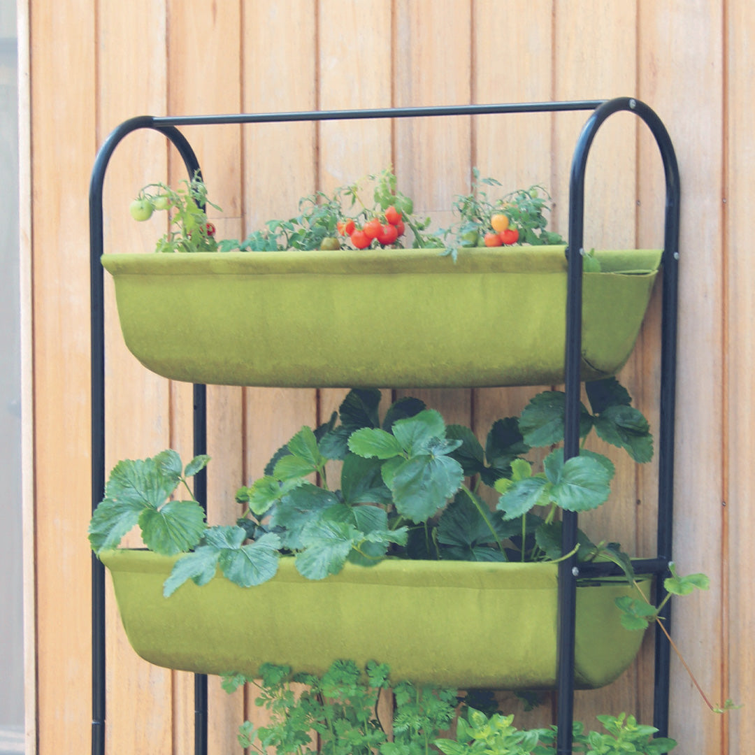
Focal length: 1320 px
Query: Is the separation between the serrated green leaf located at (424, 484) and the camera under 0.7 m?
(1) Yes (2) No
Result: (2)
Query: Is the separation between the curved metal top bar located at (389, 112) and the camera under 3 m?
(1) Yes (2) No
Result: (1)
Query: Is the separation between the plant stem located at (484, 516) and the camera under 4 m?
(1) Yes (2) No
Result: (1)
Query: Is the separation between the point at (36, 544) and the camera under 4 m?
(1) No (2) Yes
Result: (2)
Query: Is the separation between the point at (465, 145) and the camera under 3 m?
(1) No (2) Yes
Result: (2)
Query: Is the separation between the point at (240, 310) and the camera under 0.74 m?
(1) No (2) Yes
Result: (1)
